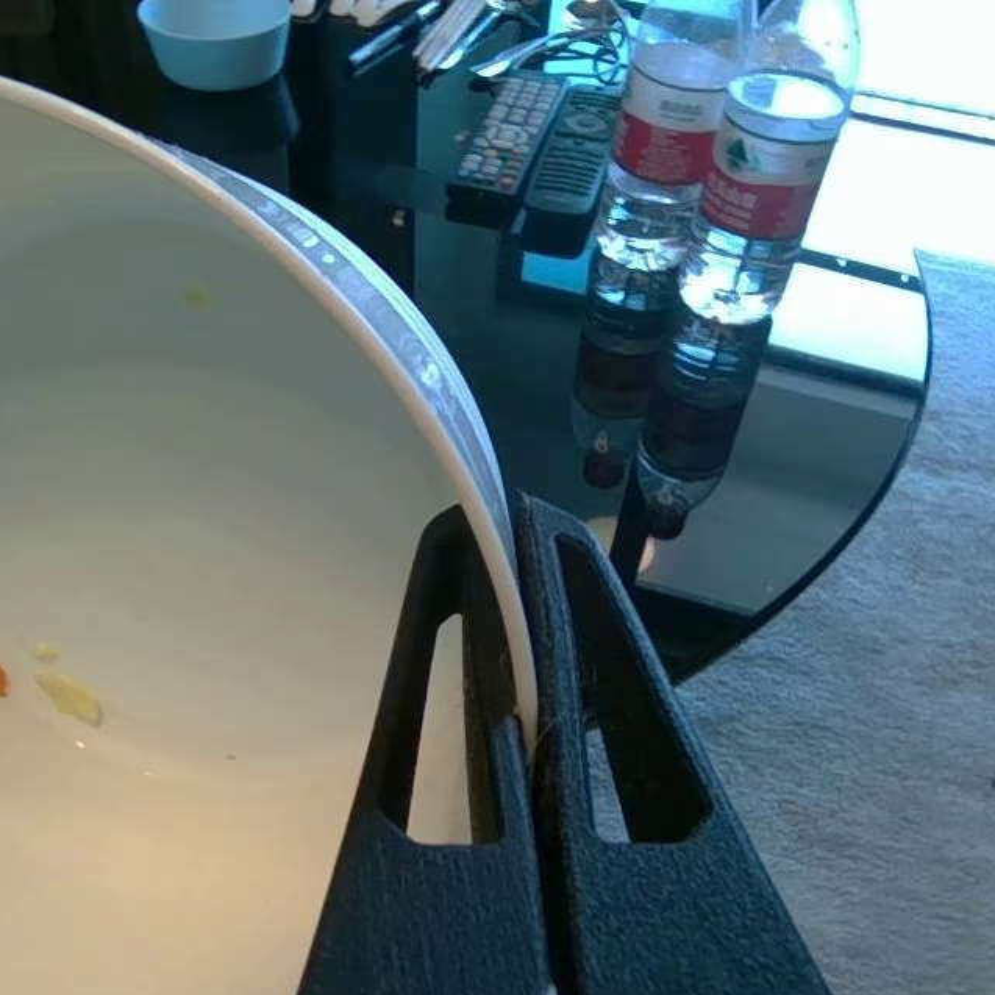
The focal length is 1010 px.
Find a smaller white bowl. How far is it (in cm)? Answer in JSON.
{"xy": [211, 52], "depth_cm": 76.3}
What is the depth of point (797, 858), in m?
0.834
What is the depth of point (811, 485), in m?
0.518
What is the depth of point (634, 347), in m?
0.593
